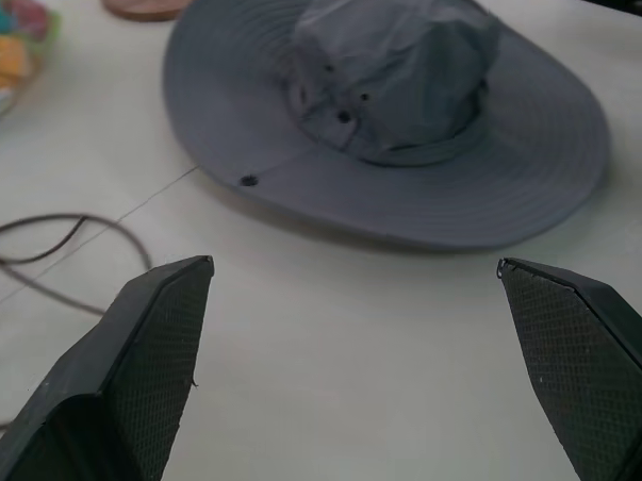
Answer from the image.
- far object pixel (564, 334) vs pixel (544, 173): pixel (544, 173)
- measured depth of pixel (539, 241) (cm): 30.9
- pixel (191, 112) vs pixel (126, 329) closest: pixel (126, 329)
- 3D dist pixel (544, 173) to pixel (328, 149) (cm): 17.6
- distance between pixel (152, 187) and pixel (539, 241) (cm): 30.1
- direct distance pixel (126, 329)–pixel (191, 112) (cm): 31.0
- pixel (328, 149) camera depth (cm): 35.3
- sensor-to-pixel (152, 187) distance (cm): 33.7
